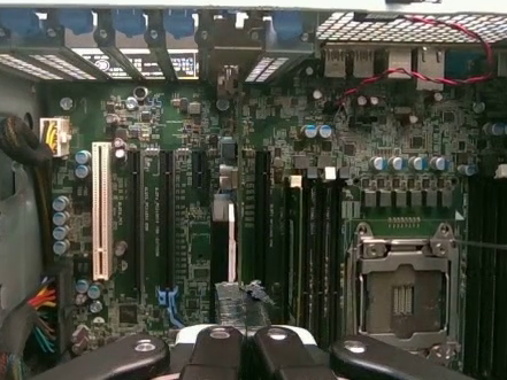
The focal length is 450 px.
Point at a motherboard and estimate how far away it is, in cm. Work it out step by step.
Position in the image: (313, 190)
Endpoints: (52, 196), (469, 210)
Size in pixels = sqrt((469 - 52)^2 + (210 - 196)^2) = 417 px
Physical size: about 27.6 cm
Distance = focal length * physical size / size in pixels = 450 * 27.6 / 417 = 29.8 cm
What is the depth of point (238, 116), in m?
0.28
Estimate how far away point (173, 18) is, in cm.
17.1
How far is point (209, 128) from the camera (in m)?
0.29
